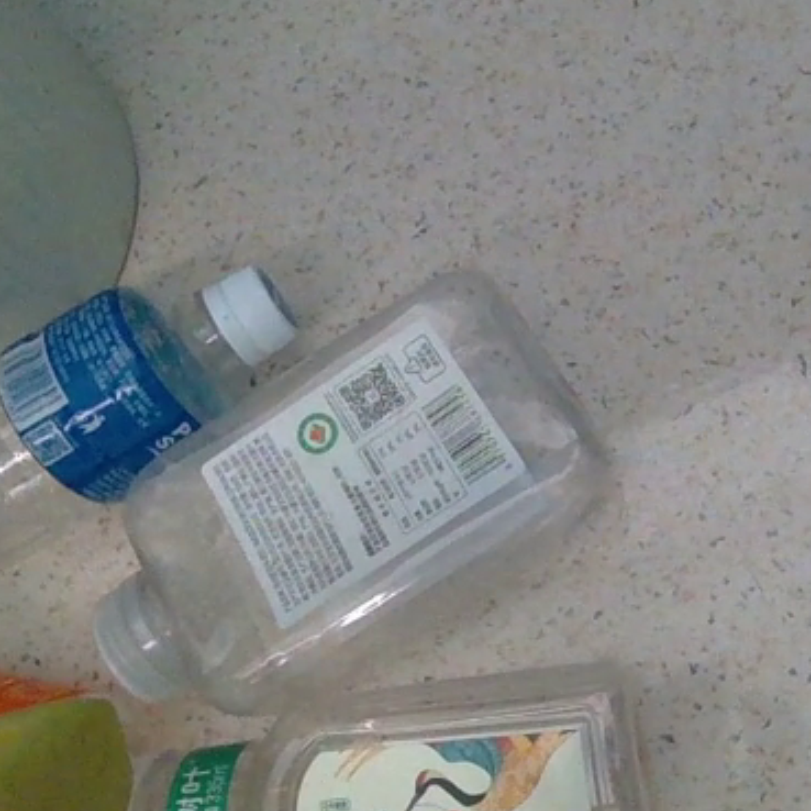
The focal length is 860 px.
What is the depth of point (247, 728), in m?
0.29
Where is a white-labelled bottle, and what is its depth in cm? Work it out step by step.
Location: (427, 445)
Opposite edges: (106, 663), (551, 364)
Size in pixels = sqrt((551 - 106)^2 + (663 - 364)^2) = 536 px
Real size: about 16.1 cm
Depth = focal length * real size / size in pixels = 860 * 16.1 / 536 = 25.8 cm
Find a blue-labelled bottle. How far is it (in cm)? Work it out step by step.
Location: (84, 401)
Opposite edges: (7, 348), (95, 500)
Size in pixels = sqrt((95 - 7)^2 + (500 - 348)^2) = 176 px
Real size: about 5.6 cm
Depth = focal length * real size / size in pixels = 860 * 5.6 / 176 = 27.4 cm
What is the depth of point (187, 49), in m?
0.38
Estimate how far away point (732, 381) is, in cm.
29.9
